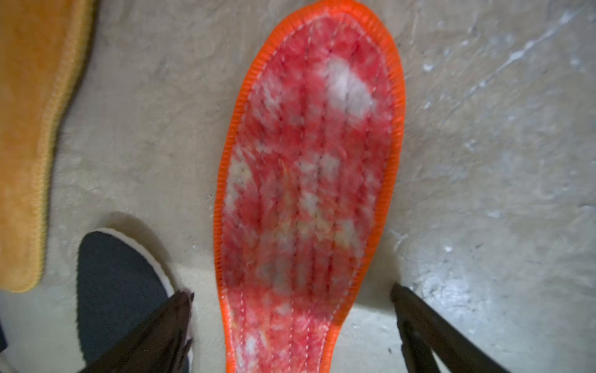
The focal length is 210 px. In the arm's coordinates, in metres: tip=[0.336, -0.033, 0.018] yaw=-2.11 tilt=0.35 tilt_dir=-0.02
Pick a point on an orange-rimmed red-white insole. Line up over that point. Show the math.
Orange-rimmed red-white insole: pixel (311, 157)
Going straight down, the gripper lands at: (296, 299)
Offset right in the picture ≈ 0.007 m
Offset up in the picture ≈ 0.061 m
Picture right, in the arm's axes = (cos(yaw), sin(yaw)) = (cos(-2.11), sin(-2.11)) = (-0.513, -0.858)
Picture up, in the arm's axes = (-sin(yaw), cos(yaw)) = (0.858, -0.513)
Move = offset right × picture right + offset up × picture up = 0.007 × (-0.513, -0.858) + 0.061 × (0.858, -0.513) = (0.049, -0.037) m
New position = tip + move = (0.336, -0.033) + (0.049, -0.037) = (0.385, -0.070) m
Length of the move = √(0.049² + (-0.037)²) = 0.061 m
Lined up to begin with (within 0.02 m)? 0.061 ≥ 0.02, so no
